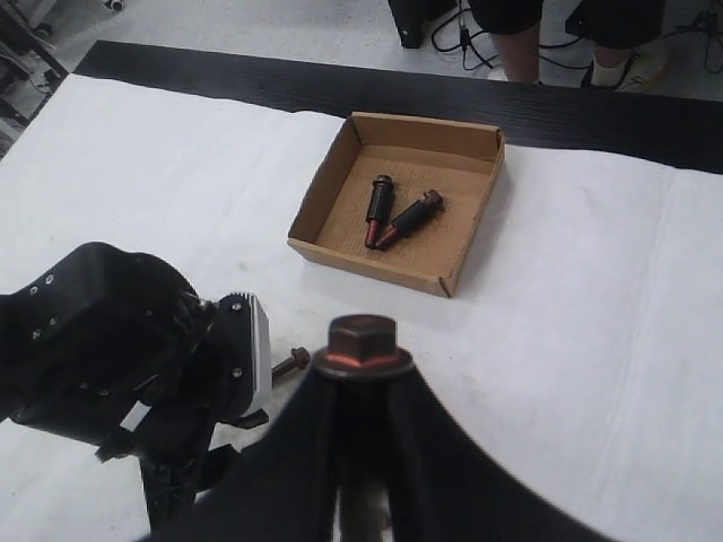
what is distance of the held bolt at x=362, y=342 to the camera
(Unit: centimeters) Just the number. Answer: 10.6
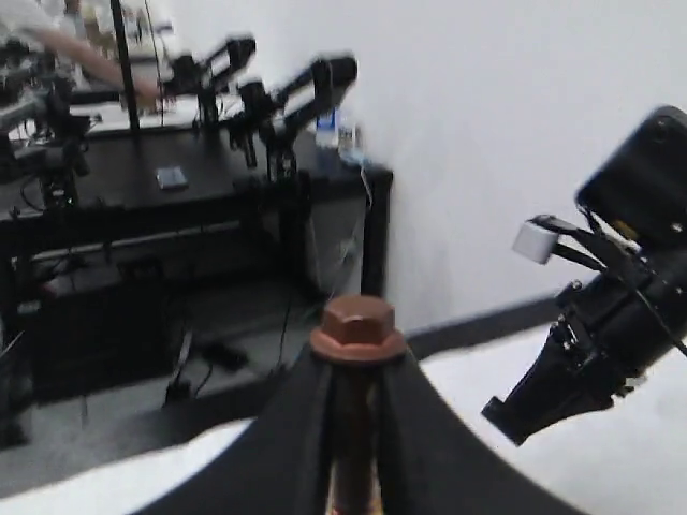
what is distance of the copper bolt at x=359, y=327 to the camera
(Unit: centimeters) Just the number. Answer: 10.5
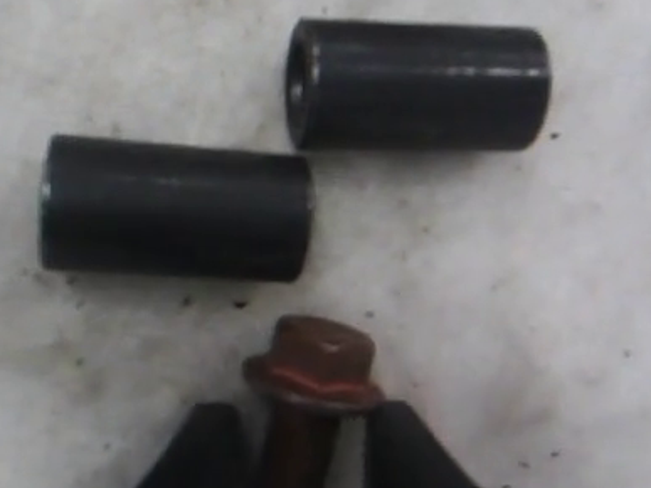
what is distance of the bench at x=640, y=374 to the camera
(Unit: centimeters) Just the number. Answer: 13.8
